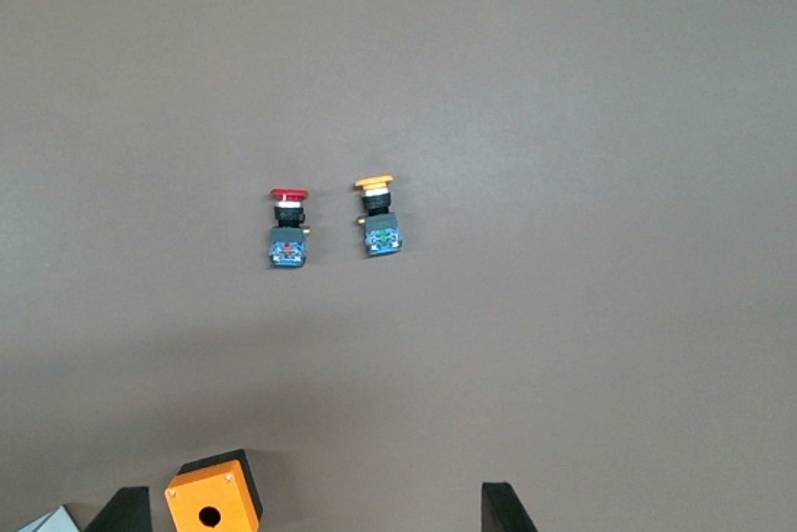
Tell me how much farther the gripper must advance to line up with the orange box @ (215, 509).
0.377 m.

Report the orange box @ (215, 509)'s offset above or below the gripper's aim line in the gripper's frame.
Down: 0.204 m.

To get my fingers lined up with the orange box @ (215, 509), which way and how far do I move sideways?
Left: 0.124 m.

